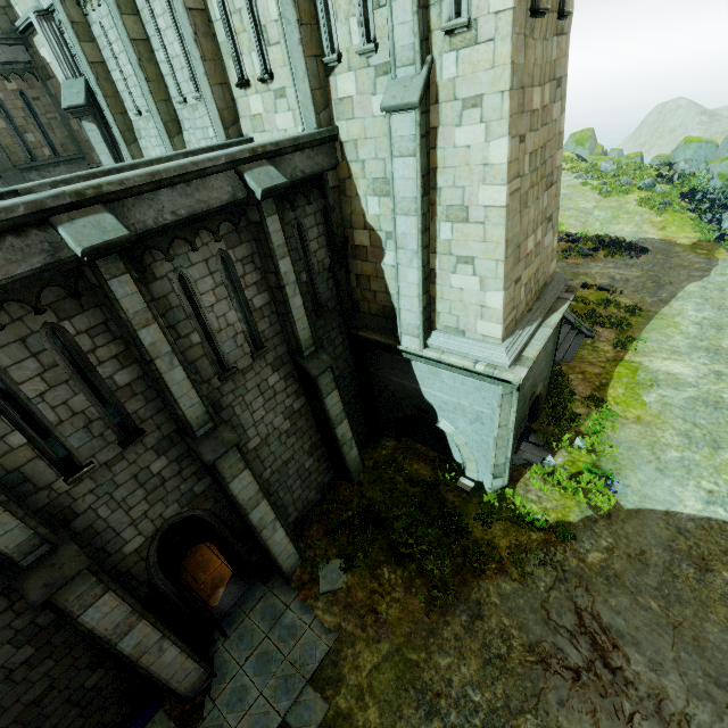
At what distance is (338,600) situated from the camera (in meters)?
9.77

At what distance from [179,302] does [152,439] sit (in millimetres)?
2872

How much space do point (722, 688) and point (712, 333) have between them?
14.6 meters

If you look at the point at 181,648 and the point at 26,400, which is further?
the point at 181,648

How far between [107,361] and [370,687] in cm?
915

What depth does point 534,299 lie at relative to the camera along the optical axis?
1001cm

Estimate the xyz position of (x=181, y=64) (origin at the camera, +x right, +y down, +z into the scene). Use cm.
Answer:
(-533, -874, 1062)

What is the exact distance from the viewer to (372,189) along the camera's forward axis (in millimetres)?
8828

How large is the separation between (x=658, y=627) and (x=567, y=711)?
9.77ft

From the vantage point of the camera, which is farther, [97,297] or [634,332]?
[634,332]

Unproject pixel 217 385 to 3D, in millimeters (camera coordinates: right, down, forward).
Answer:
(-3338, 481, 8312)

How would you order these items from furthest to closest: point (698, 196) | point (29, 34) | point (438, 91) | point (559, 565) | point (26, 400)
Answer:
point (698, 196), point (29, 34), point (559, 565), point (438, 91), point (26, 400)

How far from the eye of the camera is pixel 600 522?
10305 mm

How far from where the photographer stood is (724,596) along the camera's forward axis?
8773mm

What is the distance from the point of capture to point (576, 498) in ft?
36.0

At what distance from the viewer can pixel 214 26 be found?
926 centimetres

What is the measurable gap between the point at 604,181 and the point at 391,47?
118 ft

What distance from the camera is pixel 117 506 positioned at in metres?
7.21

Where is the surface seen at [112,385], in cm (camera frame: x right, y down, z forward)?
(-456, 38, 658)

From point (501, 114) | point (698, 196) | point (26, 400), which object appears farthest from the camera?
point (698, 196)

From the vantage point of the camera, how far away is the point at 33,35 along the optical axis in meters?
14.4

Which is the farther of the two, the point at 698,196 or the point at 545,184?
the point at 698,196

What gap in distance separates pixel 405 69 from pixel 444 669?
41.9ft
